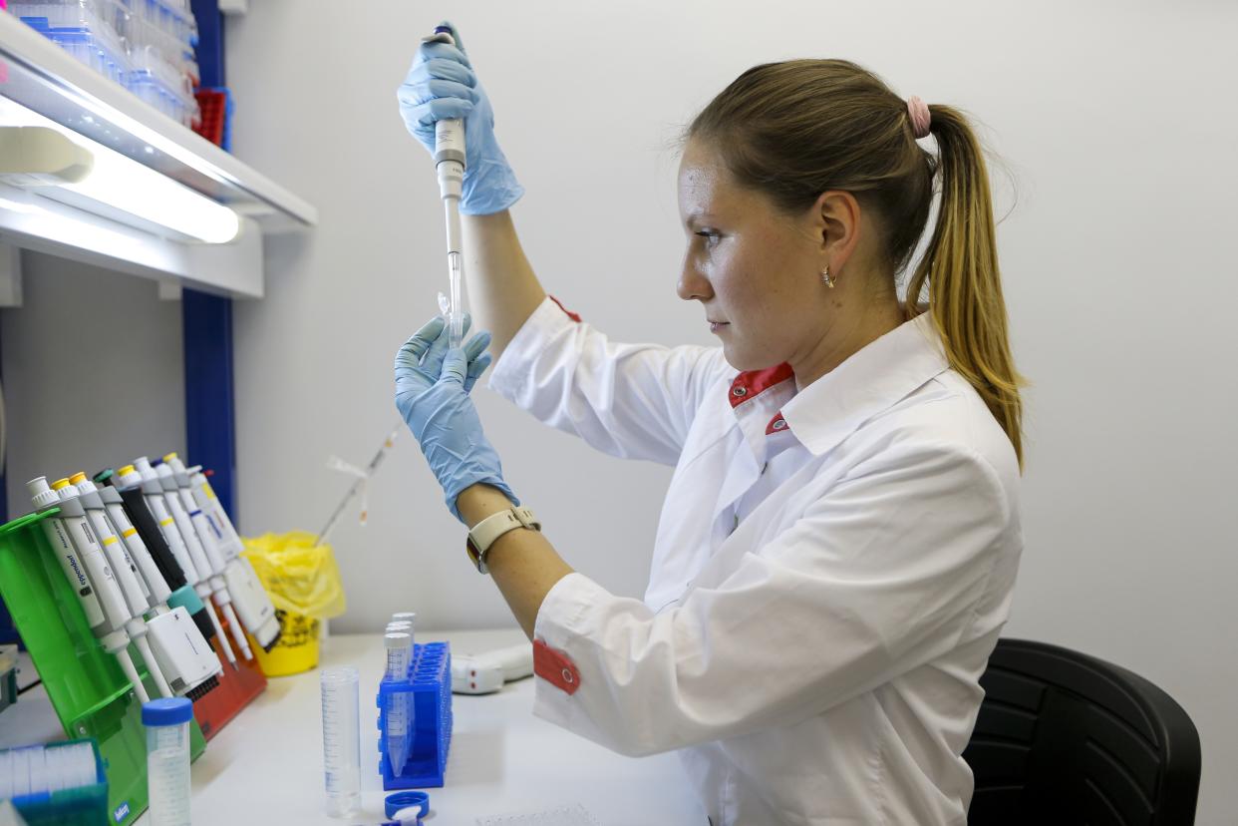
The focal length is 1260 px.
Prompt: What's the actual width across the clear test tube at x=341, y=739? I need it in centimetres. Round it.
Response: roughly 3 cm

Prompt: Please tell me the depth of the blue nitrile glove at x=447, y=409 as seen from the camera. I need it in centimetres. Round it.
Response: roughly 101 cm

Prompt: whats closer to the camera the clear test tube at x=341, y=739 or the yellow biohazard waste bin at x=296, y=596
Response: the clear test tube

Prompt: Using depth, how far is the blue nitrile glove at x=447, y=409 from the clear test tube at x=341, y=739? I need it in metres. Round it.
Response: roughly 0.27 m

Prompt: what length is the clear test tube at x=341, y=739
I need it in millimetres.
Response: roughly 114 mm

